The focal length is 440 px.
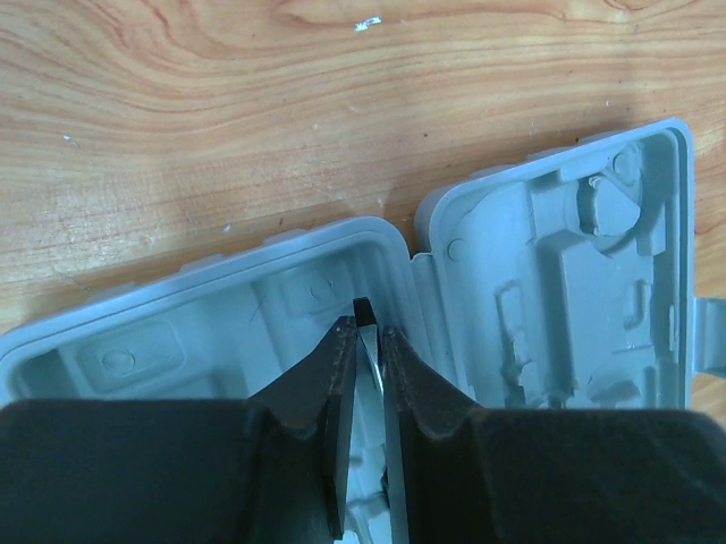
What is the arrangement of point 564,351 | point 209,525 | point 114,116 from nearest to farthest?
point 209,525, point 114,116, point 564,351

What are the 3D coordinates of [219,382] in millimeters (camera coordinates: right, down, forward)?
(-49, 35, 144)

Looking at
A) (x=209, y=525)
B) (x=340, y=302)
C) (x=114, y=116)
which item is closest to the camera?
(x=209, y=525)

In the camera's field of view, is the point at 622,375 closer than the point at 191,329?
No

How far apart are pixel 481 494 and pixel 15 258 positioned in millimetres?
144

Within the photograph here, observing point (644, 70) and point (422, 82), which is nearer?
point (422, 82)

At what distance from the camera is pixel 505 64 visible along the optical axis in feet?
0.533

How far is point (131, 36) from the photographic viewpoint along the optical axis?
0.121m

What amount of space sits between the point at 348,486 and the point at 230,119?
136mm

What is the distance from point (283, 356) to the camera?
0.149 metres

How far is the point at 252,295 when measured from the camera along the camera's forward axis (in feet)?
0.467

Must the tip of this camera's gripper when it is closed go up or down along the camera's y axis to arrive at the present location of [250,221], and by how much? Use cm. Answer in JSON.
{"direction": "up", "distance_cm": 3.6}

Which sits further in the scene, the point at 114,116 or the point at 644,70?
the point at 644,70

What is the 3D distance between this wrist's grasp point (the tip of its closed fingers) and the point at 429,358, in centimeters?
2.4

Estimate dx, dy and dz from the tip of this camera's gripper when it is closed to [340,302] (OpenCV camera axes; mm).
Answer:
(-9, -10, 3)

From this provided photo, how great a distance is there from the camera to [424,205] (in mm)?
158

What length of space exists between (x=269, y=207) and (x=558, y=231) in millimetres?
114

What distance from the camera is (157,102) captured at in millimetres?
127

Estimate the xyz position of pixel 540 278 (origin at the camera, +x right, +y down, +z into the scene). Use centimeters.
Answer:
(6.9, 0.1, 18.0)

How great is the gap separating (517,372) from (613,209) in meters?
0.076

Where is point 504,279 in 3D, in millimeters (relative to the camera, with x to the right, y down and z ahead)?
(53, 1, 174)

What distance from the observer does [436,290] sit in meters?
0.155

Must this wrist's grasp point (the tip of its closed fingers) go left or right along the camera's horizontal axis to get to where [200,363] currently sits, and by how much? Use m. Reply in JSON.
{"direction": "left", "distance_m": 0.053}

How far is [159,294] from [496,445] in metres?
0.112

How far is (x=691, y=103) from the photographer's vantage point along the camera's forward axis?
7.86 inches

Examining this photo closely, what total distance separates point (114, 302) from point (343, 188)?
7.8 centimetres

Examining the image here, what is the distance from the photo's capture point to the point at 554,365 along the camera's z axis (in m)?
0.191
